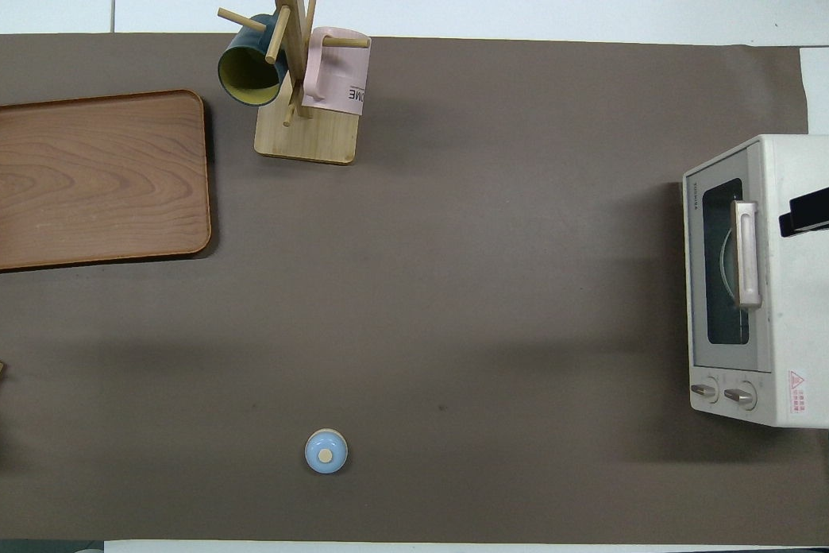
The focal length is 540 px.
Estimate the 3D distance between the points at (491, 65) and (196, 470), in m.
0.79
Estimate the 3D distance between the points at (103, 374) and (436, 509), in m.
0.55
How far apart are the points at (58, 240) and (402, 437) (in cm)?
61.5
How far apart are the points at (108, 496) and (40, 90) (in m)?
0.65
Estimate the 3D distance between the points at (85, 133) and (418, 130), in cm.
53.5
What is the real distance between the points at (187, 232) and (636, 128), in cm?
73.9
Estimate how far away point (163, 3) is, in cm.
89.1
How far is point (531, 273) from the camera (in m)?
0.85
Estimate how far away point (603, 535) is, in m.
0.82
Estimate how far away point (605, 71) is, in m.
0.88
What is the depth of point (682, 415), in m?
0.84
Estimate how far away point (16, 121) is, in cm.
87.7
